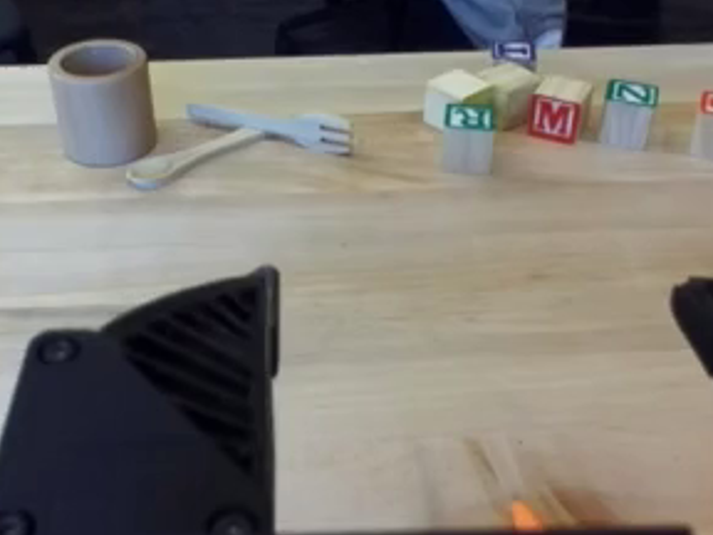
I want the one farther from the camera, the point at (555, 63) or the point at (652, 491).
Probably the point at (555, 63).

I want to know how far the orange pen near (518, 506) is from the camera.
That's 35.4 centimetres.

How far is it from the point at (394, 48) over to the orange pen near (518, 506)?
Roughly 224.8 centimetres in a straight line.

